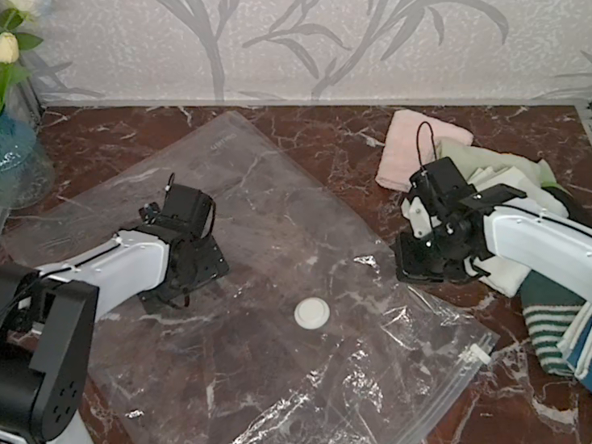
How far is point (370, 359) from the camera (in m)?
0.862
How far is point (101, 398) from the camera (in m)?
0.854
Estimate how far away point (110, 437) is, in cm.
82.8
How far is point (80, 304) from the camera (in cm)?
48.8
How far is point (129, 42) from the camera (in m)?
1.157
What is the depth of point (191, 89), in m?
1.249
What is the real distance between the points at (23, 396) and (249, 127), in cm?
78.0
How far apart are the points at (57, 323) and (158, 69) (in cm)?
79.6
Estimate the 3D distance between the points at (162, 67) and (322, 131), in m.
0.351
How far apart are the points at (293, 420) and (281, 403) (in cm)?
3.1
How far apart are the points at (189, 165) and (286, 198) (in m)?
0.202
